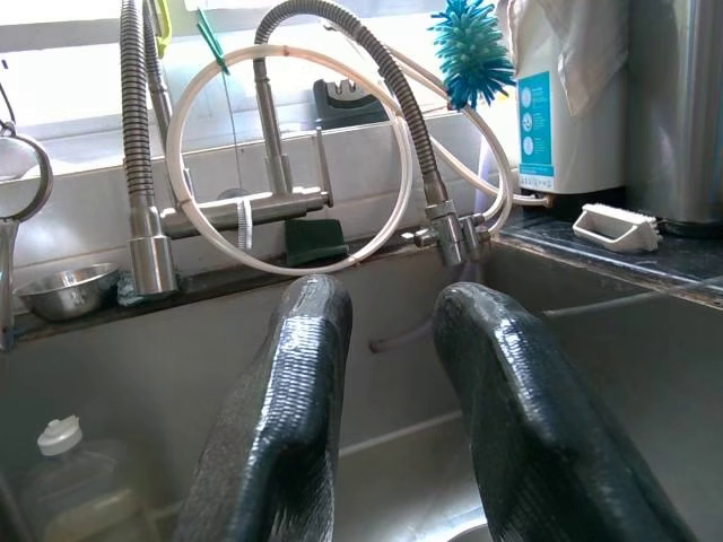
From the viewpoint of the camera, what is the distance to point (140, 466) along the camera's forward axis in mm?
427

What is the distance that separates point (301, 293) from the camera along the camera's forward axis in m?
0.084

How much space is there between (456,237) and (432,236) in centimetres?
2.2

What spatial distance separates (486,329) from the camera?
0.072 metres

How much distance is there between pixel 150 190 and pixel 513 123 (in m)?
0.421

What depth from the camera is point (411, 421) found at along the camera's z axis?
54.8 cm

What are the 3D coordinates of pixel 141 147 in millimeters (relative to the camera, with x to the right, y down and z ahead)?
(-137, -74, 268)

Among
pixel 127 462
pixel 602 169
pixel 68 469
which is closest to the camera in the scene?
pixel 68 469

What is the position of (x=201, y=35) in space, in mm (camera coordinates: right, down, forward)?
(-163, -228, 433)

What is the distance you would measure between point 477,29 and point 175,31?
28.4 centimetres

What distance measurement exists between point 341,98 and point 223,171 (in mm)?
172

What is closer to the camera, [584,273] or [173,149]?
[584,273]

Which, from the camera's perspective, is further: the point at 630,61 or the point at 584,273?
the point at 630,61

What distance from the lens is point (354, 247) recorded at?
50.8 centimetres

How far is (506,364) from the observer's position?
0.067 metres

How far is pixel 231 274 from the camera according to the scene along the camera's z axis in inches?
18.30

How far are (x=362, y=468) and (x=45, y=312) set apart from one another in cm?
35.9

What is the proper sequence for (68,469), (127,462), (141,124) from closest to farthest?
(141,124), (68,469), (127,462)

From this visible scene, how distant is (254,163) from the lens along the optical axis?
48.6 centimetres

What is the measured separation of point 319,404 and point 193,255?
444 millimetres

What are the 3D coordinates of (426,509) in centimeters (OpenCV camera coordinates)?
(5.7, 24.0, 44.7)

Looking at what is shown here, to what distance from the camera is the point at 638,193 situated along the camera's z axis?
42.1 cm

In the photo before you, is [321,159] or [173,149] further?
[321,159]
